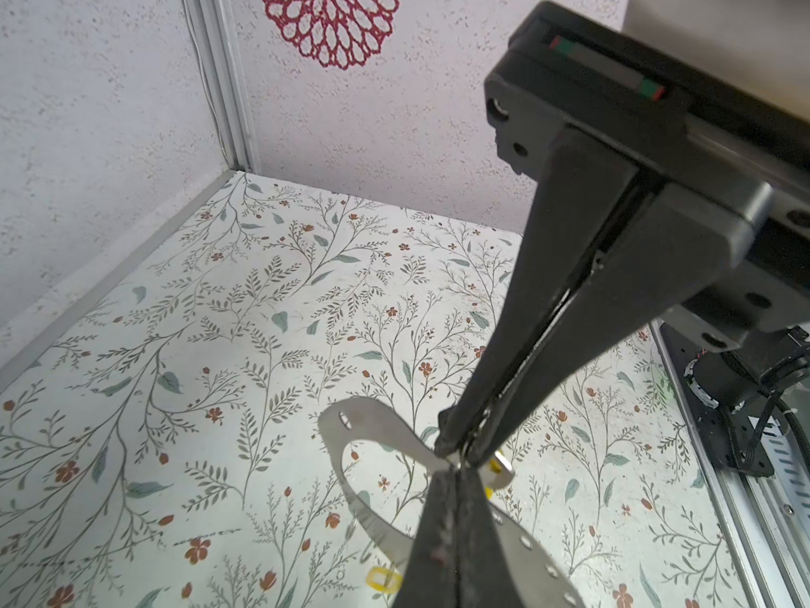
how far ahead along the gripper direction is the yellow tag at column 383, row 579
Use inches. 4 inches.
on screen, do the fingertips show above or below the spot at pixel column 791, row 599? Above.
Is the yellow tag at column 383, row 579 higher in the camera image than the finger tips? No.
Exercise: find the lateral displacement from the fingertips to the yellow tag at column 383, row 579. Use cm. 5 centimetres left.
